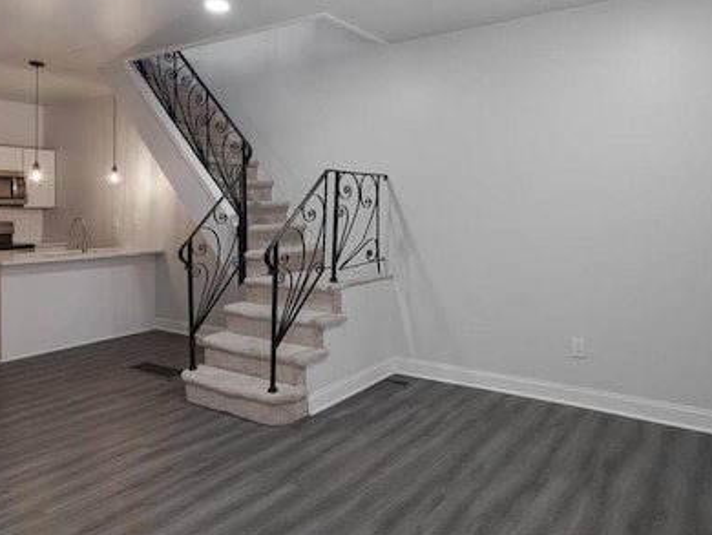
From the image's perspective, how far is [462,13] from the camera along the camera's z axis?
3.69m

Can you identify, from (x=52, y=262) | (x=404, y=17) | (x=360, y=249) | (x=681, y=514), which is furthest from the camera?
(x=52, y=262)

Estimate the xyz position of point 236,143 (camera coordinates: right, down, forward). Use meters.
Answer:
(-1.26, -1.37, 5.86)

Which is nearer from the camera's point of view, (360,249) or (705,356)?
(705,356)

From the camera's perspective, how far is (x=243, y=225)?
188 inches

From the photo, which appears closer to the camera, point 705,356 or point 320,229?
point 705,356

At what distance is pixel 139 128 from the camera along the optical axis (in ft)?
17.6

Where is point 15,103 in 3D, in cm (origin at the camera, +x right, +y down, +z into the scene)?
(-457, -227, 765)

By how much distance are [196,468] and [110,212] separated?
4962 millimetres

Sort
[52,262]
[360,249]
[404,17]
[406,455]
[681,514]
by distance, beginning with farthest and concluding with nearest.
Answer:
[52,262] > [360,249] > [404,17] > [406,455] > [681,514]

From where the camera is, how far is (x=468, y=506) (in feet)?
8.56

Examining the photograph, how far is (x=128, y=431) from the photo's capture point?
3.65m

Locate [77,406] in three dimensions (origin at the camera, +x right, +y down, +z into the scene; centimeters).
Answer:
(-193, 96, 414)

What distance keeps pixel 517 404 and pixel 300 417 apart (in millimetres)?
1533

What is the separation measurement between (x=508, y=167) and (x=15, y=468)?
356 cm

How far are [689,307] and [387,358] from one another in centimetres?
235

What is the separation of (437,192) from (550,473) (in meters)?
2.28

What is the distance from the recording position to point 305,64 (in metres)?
5.05

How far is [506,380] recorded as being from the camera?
160 inches

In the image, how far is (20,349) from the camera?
5464mm

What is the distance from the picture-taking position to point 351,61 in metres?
4.70

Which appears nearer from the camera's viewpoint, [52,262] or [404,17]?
[404,17]

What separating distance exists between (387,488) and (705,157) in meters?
2.73
